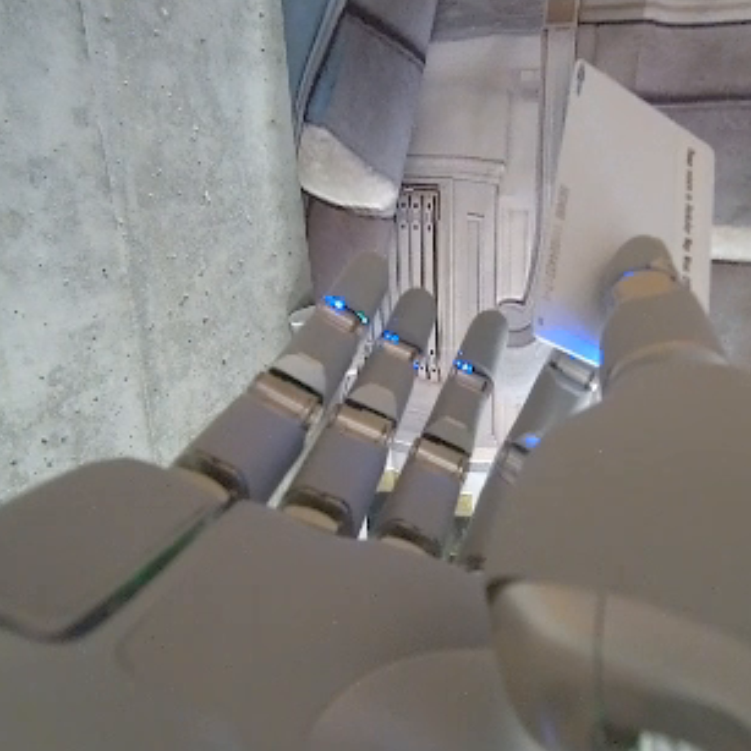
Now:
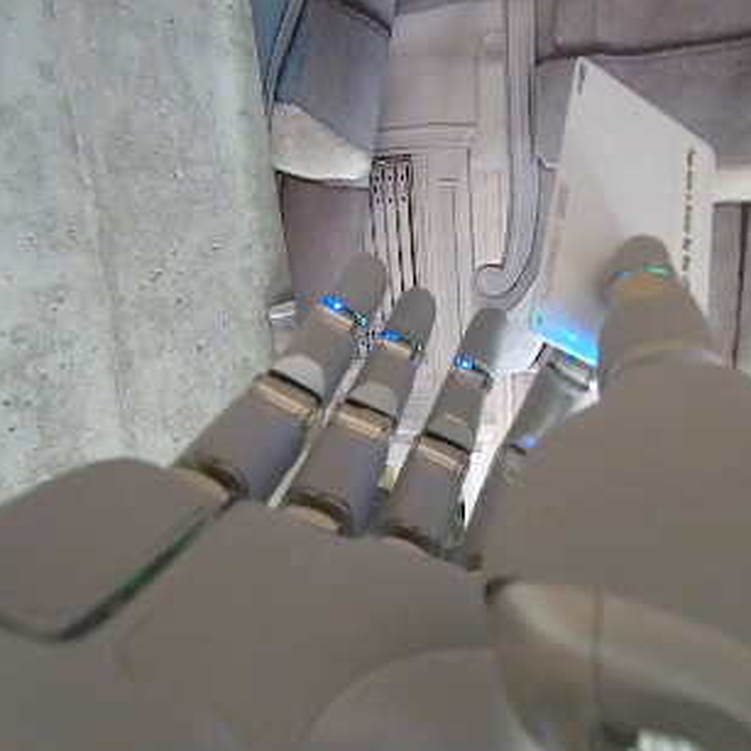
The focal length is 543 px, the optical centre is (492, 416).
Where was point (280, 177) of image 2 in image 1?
[306, 197]
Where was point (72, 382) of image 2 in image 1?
[104, 414]
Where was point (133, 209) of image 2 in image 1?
[162, 238]
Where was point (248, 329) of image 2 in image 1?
[270, 337]
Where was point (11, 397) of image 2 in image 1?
[48, 435]
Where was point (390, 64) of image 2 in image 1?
[422, 92]
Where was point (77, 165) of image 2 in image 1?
[109, 204]
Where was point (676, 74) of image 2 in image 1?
[716, 126]
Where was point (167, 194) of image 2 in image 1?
[195, 218]
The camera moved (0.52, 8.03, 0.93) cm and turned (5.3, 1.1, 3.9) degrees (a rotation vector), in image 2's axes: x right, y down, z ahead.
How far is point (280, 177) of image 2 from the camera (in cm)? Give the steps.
Match in image 1: (306, 197)
Lens distortion: small, but non-square pixels can throw off triangulation
Depth ≈ 52.1 cm
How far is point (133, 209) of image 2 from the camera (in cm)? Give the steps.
Match in image 1: (162, 238)
Lens distortion: small, but non-square pixels can throw off triangulation
Depth ≈ 43.5 cm
